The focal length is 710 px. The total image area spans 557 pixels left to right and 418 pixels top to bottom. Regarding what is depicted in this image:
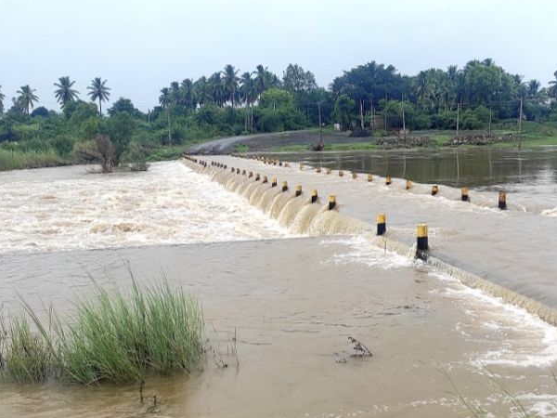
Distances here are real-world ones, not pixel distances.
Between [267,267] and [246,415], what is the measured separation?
666 cm

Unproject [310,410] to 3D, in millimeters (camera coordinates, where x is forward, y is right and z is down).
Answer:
(6027, 274, 1704)

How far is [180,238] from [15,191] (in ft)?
64.2

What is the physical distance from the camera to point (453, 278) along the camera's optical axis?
1064 centimetres

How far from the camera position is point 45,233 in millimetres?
20203

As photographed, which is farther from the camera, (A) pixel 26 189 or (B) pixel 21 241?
(A) pixel 26 189

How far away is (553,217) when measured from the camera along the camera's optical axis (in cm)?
1615

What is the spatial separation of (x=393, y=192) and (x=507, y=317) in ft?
48.6

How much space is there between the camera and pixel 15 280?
12667mm

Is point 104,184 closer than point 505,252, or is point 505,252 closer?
point 505,252

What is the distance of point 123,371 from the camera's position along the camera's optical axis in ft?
22.4

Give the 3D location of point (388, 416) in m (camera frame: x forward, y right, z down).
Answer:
(5.72, 0.89, 1.69)

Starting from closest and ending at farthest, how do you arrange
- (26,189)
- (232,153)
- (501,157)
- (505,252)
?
1. (505,252)
2. (26,189)
3. (501,157)
4. (232,153)

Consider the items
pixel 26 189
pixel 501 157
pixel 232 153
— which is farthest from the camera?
pixel 232 153

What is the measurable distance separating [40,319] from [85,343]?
2886mm

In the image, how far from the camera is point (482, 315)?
8.56 meters

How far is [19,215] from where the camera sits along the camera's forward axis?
975 inches

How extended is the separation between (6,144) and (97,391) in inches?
2588

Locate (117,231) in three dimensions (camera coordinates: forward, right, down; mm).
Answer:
(19491, -4252, 608)

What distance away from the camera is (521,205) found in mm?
18324

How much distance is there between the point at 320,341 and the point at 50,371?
2.82m

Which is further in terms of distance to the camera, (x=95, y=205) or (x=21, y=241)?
(x=95, y=205)

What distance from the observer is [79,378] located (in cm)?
679
